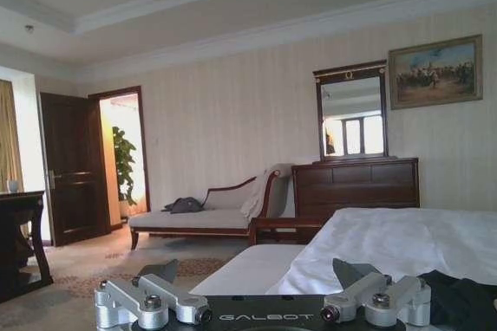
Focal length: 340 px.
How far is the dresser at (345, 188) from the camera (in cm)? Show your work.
Actual size ≈ 113.9 cm
Edge pixels: (294, 192), (418, 183)
Apparent size = sqrt((418 - 294)^2 + (192 - 183)^2) = 124 px
Distance from the camera = focal length * actual size / apparent size = 340 * 113.9 / 124 = 312.3 cm
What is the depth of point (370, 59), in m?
3.56
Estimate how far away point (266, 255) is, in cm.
178.0
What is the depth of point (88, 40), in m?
3.92
